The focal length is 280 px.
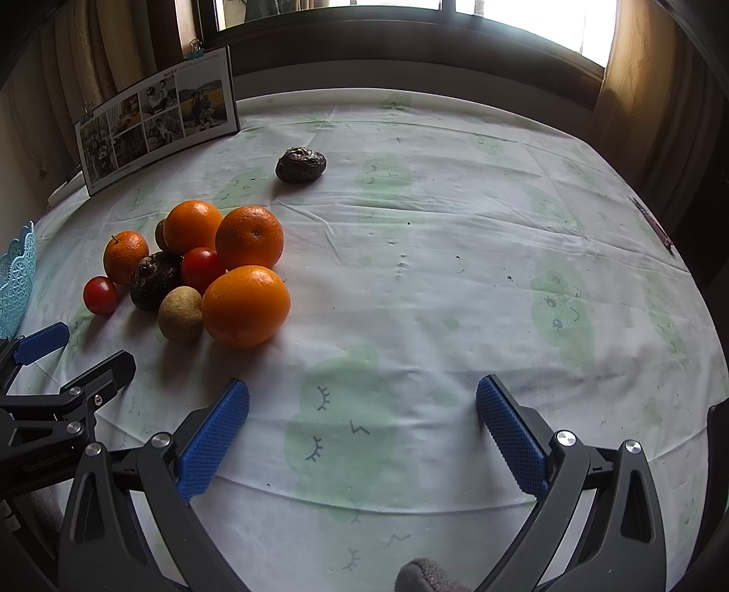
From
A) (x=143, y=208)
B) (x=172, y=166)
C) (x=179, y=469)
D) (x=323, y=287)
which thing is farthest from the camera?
(x=172, y=166)

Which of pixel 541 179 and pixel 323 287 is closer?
pixel 323 287

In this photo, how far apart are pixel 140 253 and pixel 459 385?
8.25 inches

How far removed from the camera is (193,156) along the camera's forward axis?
0.898 feet

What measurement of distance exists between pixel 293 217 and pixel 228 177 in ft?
0.359

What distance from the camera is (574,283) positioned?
144mm

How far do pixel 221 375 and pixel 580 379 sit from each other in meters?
0.179

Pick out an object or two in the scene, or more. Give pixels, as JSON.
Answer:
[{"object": "light-blue lattice basket", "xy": [16, 278]}]

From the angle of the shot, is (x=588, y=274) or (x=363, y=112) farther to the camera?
(x=363, y=112)

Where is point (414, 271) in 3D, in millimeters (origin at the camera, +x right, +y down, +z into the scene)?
(29, -16, 151)

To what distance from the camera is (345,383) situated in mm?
115

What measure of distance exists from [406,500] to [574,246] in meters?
0.203

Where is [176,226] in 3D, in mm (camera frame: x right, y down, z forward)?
(-110, -44, 136)

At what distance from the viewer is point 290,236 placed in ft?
0.560

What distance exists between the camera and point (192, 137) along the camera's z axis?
292mm

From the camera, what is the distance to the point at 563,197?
206 mm

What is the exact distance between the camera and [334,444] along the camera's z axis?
100 mm

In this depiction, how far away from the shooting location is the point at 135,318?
0.135m
